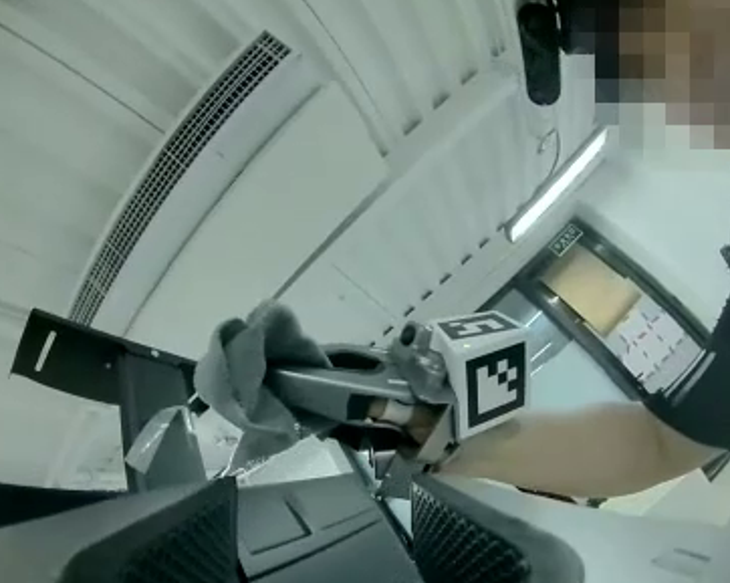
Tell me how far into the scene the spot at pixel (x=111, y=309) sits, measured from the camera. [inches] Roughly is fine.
38 in
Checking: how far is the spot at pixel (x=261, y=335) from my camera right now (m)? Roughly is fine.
0.18 m
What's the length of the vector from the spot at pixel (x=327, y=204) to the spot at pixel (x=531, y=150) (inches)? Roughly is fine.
80 in
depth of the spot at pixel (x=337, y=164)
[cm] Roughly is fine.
117 cm
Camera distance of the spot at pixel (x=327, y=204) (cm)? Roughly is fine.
127 cm
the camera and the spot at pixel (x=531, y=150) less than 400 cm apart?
yes
